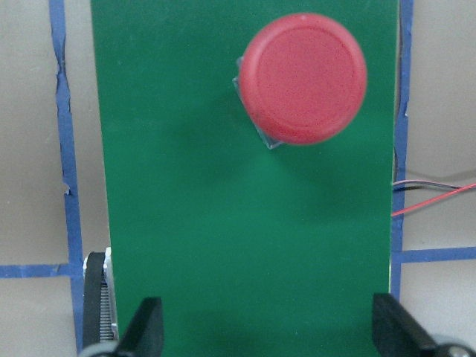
tool-frame up/down offset to the button @ x=303, y=79 (centimeters; count down as positive) = -9.6
the button @ x=303, y=79 side relative to gripper (left/right) = right
